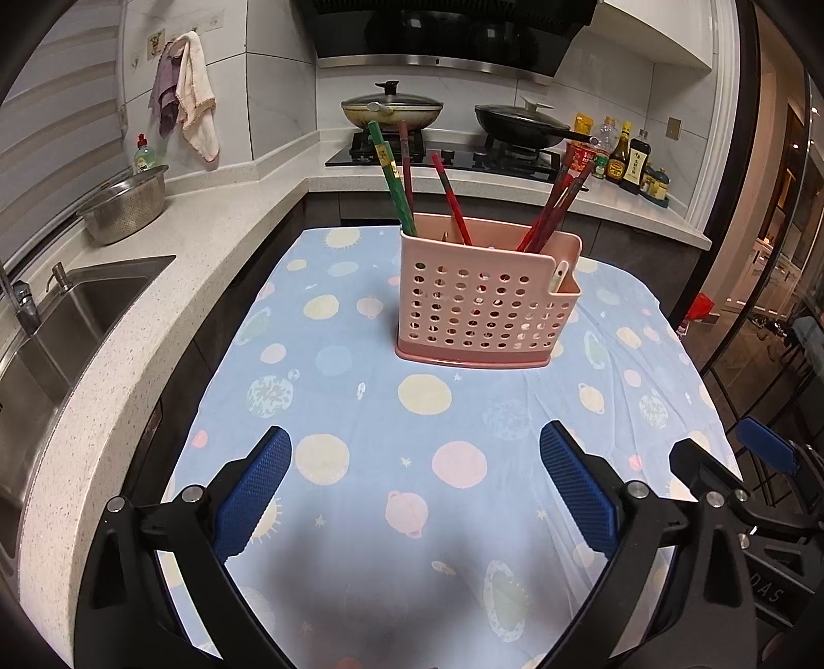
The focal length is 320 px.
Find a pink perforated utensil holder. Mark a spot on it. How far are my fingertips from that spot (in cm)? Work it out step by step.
Where the fingertips would meet: pixel (412, 416), depth ≈ 13.1 cm
Pink perforated utensil holder: pixel (479, 305), depth ≈ 29.0 cm
Forward = object depth − fingertip depth = 29.0 − 13.1 = 15.9 cm
Right of the fingertips ≈ 6.2 cm
Down from the fingertips ≈ -6.1 cm
Straight-line distance = √(forward² + right² + down²) = √(15.9² + 6.2² + (-6.1)²) = 18.1 cm
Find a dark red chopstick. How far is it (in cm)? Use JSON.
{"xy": [436, 159], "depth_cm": 26.8}
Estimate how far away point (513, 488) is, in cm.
24.3
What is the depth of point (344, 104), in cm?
75.1
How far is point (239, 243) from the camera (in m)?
0.418
